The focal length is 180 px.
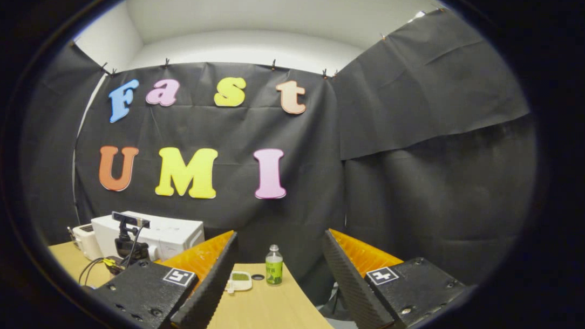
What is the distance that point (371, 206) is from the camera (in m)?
0.74

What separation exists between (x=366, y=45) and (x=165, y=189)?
10.057ft

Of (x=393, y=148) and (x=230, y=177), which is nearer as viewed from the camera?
(x=393, y=148)

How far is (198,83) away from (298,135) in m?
0.72

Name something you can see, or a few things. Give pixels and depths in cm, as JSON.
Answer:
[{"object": "white wall", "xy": [246, 48], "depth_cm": 137.6}]

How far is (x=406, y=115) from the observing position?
0.59 meters

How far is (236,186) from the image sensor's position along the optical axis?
819mm

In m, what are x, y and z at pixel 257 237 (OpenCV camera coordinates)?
(-0.170, 0.425, 0.800)

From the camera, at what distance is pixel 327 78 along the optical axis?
1.14 meters

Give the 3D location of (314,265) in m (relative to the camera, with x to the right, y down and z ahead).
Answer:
(0.147, 0.679, 0.866)

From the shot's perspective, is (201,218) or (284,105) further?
(284,105)

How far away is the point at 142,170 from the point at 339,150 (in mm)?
1141

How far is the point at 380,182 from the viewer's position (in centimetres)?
71.8

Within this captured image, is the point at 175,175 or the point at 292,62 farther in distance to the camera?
the point at 292,62

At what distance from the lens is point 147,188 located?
680 millimetres

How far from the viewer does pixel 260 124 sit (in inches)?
35.89

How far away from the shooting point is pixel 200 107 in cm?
83.8

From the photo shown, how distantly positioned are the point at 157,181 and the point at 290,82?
1.06 m
